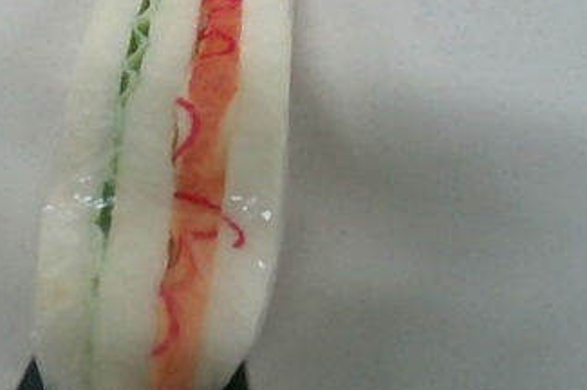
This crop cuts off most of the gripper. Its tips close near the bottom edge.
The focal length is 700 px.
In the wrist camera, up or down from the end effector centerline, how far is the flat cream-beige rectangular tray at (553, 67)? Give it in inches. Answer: Up 2.7 in
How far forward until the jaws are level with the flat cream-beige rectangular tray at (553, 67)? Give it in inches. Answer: 1.5 in
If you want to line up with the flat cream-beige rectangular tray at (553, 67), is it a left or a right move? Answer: Right
